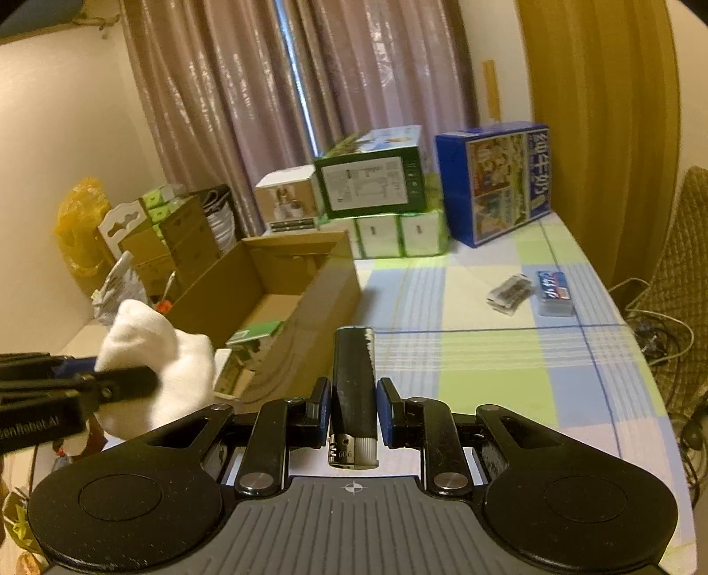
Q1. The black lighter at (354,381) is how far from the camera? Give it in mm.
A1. about 143 millimetres

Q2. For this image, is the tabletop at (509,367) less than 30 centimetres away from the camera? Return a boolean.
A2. false

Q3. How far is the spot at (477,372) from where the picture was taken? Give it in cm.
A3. about 40.8 centimetres

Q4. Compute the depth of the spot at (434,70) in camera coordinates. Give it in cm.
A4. about 121.9 centimetres

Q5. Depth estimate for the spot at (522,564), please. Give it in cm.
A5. about 3.4 centimetres

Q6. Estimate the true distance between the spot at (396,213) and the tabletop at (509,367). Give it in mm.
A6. about 359 millimetres

